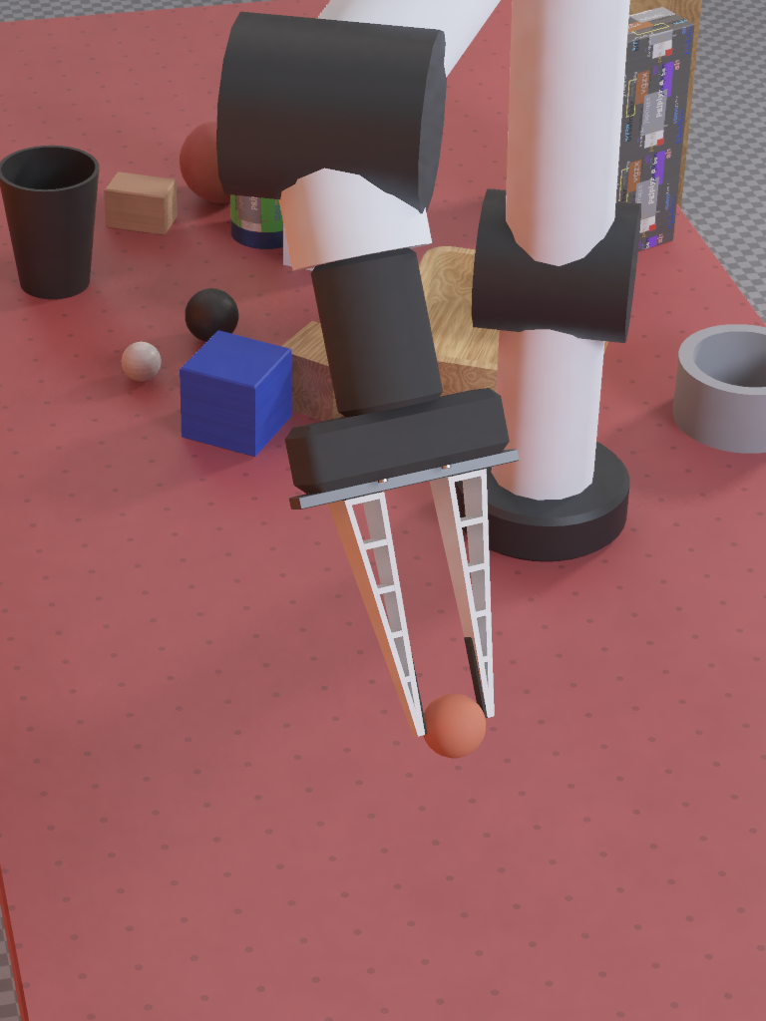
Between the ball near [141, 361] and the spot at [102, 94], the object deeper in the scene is the spot at [102, 94].
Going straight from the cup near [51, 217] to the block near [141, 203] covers 0.14 metres.
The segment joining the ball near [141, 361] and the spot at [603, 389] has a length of 0.33 metres.
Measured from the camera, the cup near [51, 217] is 1.87 metres away.
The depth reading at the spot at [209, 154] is 2.01 metres.
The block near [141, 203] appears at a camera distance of 1.99 metres.
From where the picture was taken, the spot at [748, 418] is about 1.75 metres away.
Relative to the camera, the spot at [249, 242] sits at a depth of 1.99 metres.
